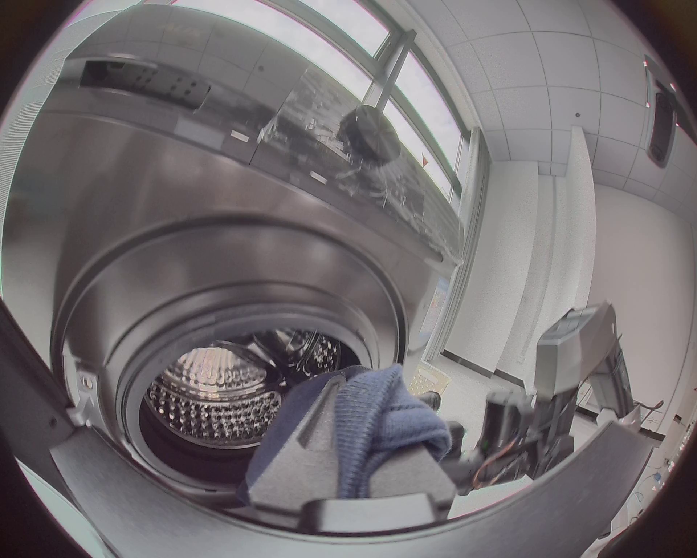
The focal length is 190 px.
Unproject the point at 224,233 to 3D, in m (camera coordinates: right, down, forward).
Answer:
(-0.083, -0.030, 0.111)

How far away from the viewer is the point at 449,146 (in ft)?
5.503

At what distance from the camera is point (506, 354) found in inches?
68.58

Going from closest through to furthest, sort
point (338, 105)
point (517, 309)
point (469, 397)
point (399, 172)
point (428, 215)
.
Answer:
point (338, 105) → point (399, 172) → point (428, 215) → point (469, 397) → point (517, 309)

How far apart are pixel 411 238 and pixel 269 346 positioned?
0.443m

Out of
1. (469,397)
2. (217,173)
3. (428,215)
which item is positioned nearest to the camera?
(217,173)

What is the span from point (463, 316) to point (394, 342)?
2.290 meters

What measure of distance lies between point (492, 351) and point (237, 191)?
2583mm

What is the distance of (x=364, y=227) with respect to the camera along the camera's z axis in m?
0.174

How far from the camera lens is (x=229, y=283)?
0.405 ft

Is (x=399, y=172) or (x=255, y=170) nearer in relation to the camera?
(x=255, y=170)

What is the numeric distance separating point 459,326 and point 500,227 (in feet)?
4.370

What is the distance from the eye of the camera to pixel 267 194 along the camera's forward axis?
0.379 feet

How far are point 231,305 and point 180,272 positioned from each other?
43mm

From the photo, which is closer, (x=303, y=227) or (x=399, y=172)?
(x=303, y=227)

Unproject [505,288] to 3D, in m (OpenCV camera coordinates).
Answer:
(1.805, 0.117, 1.764)

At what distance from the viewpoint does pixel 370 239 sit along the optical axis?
0.183 m

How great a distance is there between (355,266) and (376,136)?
4.93 inches

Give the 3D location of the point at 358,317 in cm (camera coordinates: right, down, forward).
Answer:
(1.2, 4.5, 21.6)

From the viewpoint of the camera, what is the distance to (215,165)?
90mm

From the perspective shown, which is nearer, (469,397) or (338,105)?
(338,105)

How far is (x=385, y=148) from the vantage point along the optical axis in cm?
14.9

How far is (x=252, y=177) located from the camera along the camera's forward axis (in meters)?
0.106
